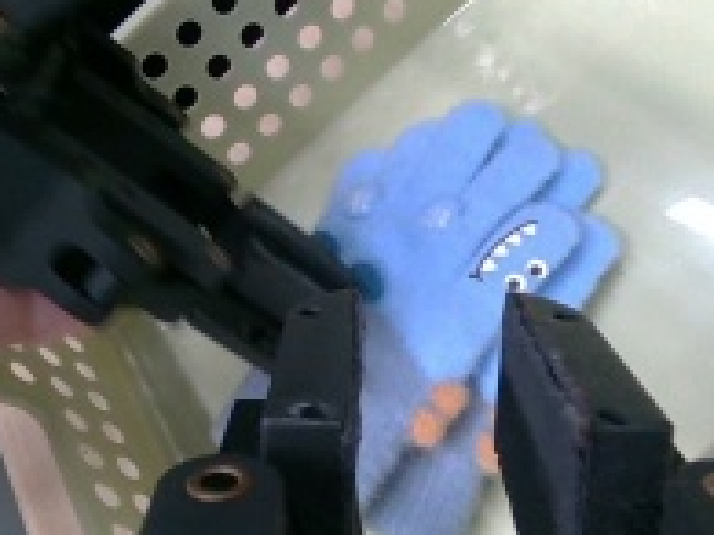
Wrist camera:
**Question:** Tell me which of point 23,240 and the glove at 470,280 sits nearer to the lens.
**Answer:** point 23,240

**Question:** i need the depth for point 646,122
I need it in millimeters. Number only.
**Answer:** 247

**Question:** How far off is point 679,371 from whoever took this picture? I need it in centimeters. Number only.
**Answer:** 20.8

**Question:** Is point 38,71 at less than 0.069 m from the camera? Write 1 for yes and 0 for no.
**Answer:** 0

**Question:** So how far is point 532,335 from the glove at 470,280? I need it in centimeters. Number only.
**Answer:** 13.0

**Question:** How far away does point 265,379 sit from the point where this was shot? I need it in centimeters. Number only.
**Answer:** 26.4

